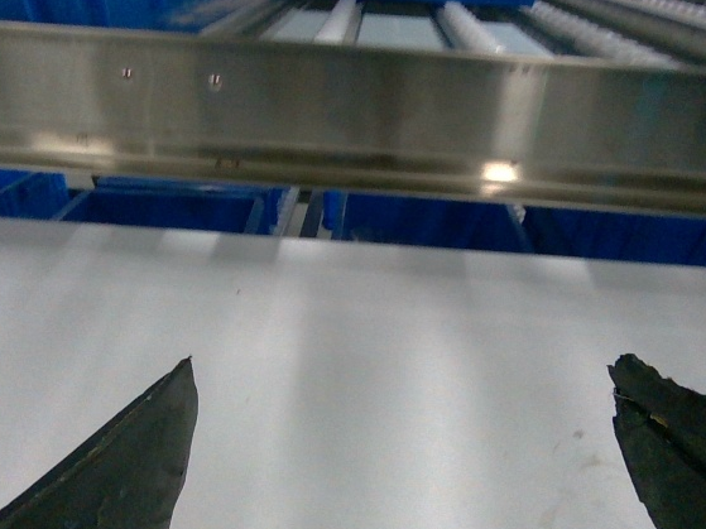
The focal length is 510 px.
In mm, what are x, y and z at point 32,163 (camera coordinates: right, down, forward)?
(-240, -76, 383)

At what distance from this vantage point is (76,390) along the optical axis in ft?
1.08

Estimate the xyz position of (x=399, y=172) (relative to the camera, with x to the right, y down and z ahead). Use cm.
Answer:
(3.3, -6.6, 36.6)

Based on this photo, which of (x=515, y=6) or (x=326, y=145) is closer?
(x=326, y=145)

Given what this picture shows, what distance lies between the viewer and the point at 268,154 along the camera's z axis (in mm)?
362

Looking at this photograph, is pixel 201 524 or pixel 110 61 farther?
pixel 110 61

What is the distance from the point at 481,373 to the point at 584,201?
147 mm

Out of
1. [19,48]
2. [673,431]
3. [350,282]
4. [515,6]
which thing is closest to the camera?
[673,431]

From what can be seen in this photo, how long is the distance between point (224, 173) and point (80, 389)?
17.7 centimetres

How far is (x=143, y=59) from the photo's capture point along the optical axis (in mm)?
322

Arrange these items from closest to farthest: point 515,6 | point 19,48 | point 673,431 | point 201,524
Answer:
point 673,431 → point 201,524 → point 19,48 → point 515,6

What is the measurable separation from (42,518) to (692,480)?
0.09 m

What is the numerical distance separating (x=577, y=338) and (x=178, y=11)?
43.2cm

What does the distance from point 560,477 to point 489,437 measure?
0.149 ft

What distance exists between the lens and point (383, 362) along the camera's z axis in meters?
0.36

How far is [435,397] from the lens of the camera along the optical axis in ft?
1.11

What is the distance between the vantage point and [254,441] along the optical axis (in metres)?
0.31

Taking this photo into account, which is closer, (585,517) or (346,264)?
(585,517)

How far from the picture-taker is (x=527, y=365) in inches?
14.19

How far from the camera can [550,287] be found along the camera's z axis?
421 mm

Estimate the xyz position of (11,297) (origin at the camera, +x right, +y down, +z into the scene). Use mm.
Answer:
(-261, 25, 391)

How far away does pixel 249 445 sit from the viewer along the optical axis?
1.004ft

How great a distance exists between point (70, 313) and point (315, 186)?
20.6cm
